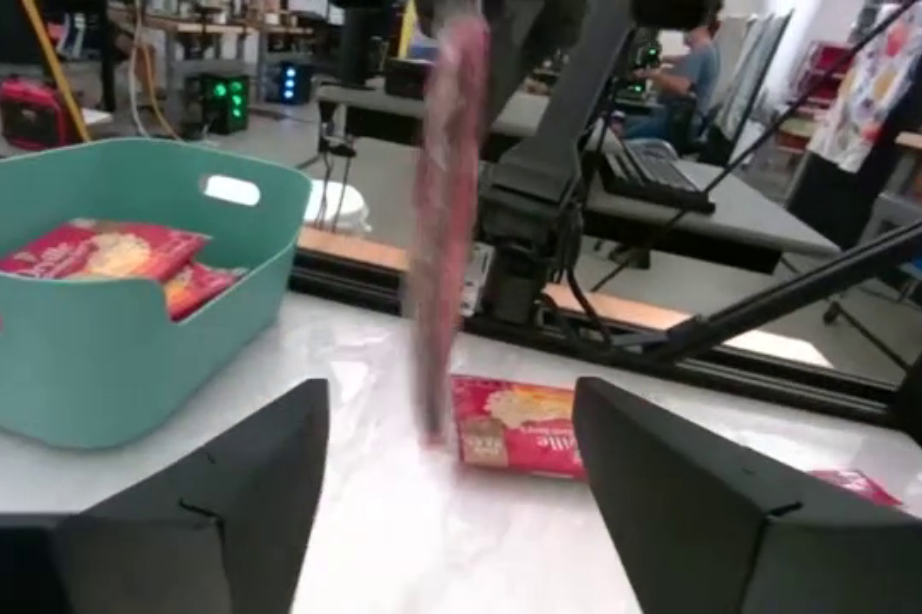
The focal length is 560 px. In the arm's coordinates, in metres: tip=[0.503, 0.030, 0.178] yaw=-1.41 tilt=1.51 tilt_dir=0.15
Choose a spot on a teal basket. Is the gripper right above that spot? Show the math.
Teal basket: at (86, 369)
Going straight down, the gripper lands: below the image
Offset right in the image ≈ -0.155 m
Offset up in the image ≈ 0.148 m
Image right, in the arm's axes = (cos(yaw), sin(yaw)) = (cos(-1.41), sin(-1.41)) = (0.160, -0.987)
Image up, in the arm's axes = (-sin(yaw), cos(yaw)) = (0.987, 0.160)
Move = offset right × image right + offset up × image up = -0.155 × (0.160, -0.987) + 0.148 × (0.987, 0.160) = (0.121, 0.177) m
Goal = tip + move = (0.503, 0.030) + (0.121, 0.177) = (0.624, 0.207) m
Distance to move = √(0.121² + 0.177²) = 0.214 m
Lined up (within 0.02 m)? 0.214 ≥ 0.02, so no
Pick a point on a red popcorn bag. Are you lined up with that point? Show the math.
Red popcorn bag: at (511, 417)
Going straight down, the gripper lands: below the image
Offset right in the image ≈ 0.089 m
Offset up in the image ≈ 0.229 m
Image right, in the arm's axes = (cos(yaw), sin(yaw)) = (cos(-1.41), sin(-1.41)) = (0.160, -0.987)
Image up, in the arm's axes = (-sin(yaw), cos(yaw)) = (0.987, 0.160)
Move = offset right × image right + offset up × image up = 0.089 × (0.160, -0.987) + 0.229 × (0.987, 0.160) = (0.240, -0.051) m
Goal = tip + move = (0.503, 0.030) + (0.240, -0.051) = (0.743, -0.021) m
Distance to move = √(0.240² + (-0.051)²) = 0.245 m
Lined up (within 0.02 m)? 0.245 ≥ 0.02, so no
